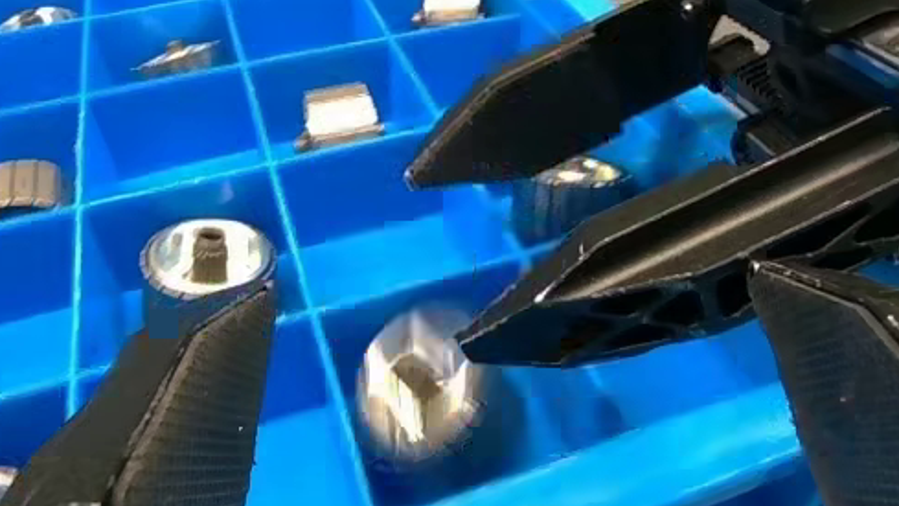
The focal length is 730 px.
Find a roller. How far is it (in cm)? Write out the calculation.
Position in the image: (418, 400)
Opposite edges: (395, 316), (442, 456)
Apparent size = √((442 - 395)² + (456 - 316)²) = 148 px
Actual size ≈ 3.4 cm
Depth = focal length · actual size / apparent size = 730 · 3.4 / 148 = 16.8 cm
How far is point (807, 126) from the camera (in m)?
0.136
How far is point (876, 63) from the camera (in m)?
0.114
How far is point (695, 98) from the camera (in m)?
0.190
